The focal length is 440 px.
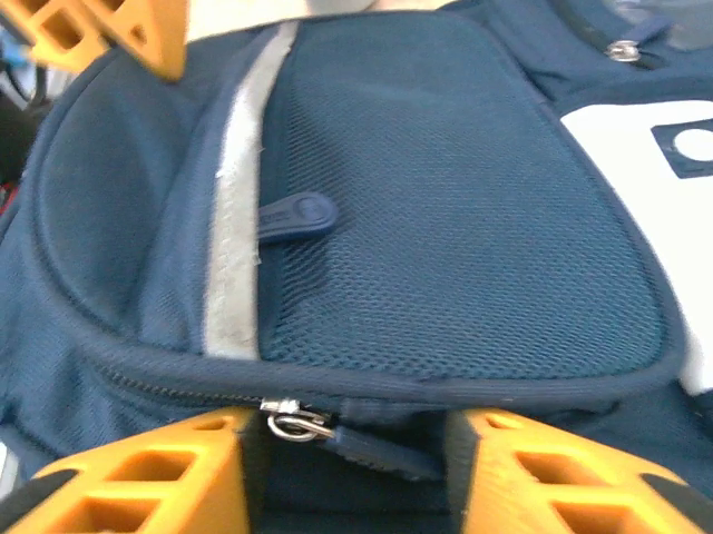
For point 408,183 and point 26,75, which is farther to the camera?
point 26,75

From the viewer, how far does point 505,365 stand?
8.4 centimetres

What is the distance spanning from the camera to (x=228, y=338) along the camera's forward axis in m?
0.077

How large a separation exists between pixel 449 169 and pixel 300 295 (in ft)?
0.200

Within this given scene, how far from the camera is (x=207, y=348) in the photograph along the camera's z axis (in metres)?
0.075

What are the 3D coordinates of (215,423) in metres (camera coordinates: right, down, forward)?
(-0.025, 0.029, 0.080)

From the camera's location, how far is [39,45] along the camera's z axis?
0.485 feet

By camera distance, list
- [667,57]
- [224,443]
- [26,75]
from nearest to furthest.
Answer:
[224,443], [667,57], [26,75]

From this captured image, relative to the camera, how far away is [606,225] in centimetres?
11.4

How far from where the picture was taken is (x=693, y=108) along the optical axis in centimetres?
16.2

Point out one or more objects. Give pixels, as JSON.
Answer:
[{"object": "metal ring", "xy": [293, 424]}]

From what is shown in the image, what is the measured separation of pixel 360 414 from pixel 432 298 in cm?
2.9

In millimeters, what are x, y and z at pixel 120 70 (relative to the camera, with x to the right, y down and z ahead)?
(-73, -60, 135)

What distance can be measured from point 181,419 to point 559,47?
21.8cm

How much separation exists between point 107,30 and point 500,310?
156mm

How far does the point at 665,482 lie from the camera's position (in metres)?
0.060

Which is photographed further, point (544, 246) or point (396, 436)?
point (544, 246)

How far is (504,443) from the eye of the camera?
0.232ft
